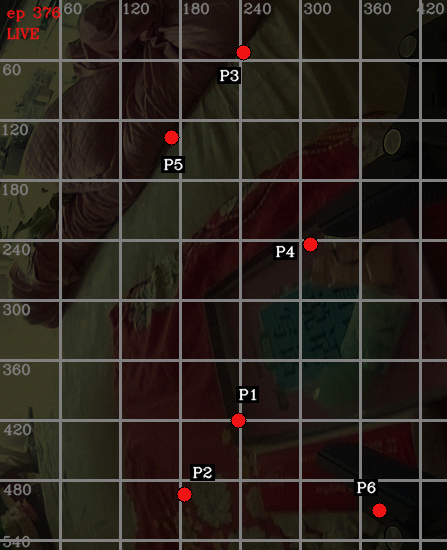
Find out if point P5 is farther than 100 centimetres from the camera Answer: no
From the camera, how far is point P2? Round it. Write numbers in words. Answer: fifty-four centimetres
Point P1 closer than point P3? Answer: yes
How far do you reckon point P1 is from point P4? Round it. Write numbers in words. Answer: twenty-five centimetres
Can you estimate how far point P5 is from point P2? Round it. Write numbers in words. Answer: seventy-three centimetres
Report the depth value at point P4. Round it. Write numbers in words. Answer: forty-two centimetres
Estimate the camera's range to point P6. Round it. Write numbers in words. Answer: seven centimetres
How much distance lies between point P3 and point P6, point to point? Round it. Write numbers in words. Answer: seventy-two centimetres
